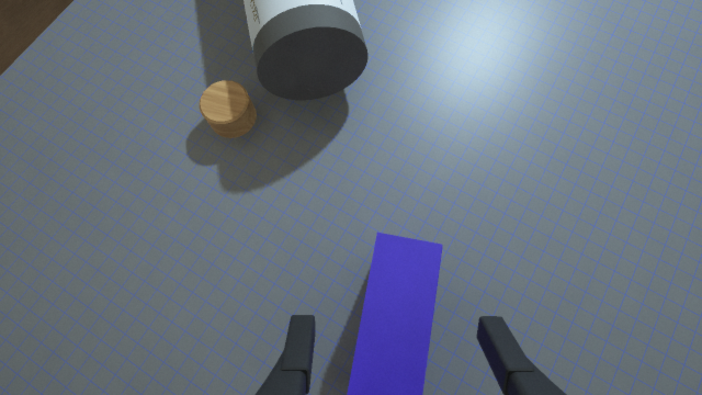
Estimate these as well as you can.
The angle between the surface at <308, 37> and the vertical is 0°.
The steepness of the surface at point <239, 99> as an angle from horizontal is 1°.
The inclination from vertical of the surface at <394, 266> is 90°.
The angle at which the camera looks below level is 71°.
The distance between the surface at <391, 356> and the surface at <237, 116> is 0.162 m.
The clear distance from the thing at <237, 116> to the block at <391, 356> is 0.114 m.
